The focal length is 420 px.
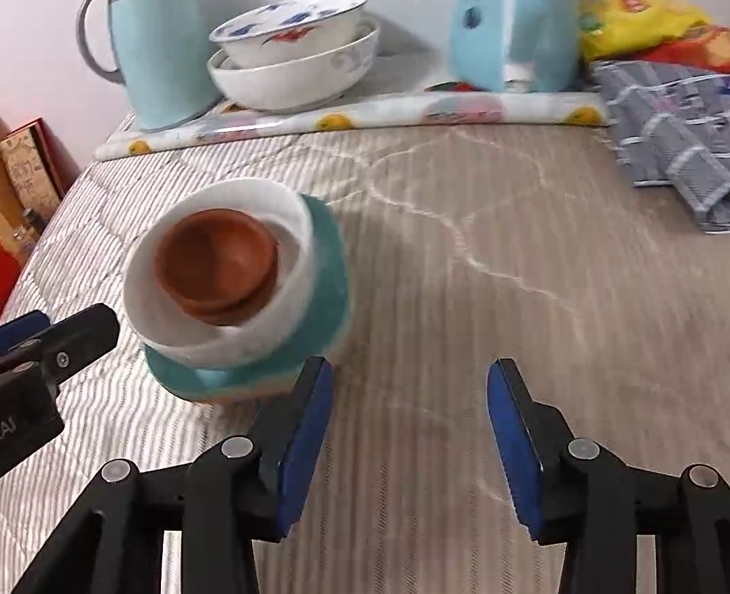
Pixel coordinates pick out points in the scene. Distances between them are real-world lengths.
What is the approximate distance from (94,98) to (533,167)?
2.362 ft

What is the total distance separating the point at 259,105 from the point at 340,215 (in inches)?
6.78

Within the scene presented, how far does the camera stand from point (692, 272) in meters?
0.246

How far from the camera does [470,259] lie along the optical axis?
0.287 m

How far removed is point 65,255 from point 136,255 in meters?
0.224

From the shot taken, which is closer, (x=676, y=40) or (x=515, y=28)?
(x=515, y=28)

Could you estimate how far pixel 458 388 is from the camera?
237mm

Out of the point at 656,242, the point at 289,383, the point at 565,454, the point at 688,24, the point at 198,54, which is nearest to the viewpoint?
the point at 565,454

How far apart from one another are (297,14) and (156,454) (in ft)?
1.669

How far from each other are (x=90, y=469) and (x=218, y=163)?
313 millimetres

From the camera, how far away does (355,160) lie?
368mm

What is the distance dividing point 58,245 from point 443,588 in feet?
1.582

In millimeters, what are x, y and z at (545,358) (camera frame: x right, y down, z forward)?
(109, 39, 237)

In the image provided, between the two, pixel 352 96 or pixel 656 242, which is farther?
pixel 352 96

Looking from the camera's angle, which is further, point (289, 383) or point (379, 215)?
point (379, 215)

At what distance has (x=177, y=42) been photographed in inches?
15.49

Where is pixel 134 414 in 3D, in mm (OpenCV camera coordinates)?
(-165, 85, 257)

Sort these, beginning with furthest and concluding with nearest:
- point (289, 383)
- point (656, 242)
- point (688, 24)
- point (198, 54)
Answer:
point (198, 54) > point (688, 24) > point (656, 242) > point (289, 383)

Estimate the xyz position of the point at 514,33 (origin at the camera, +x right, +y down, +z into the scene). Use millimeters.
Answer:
(124, -225, 290)

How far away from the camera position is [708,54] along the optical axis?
0.277 metres

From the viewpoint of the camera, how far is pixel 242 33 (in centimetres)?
42.4

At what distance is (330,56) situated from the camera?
34.4 cm

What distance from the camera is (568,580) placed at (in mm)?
48
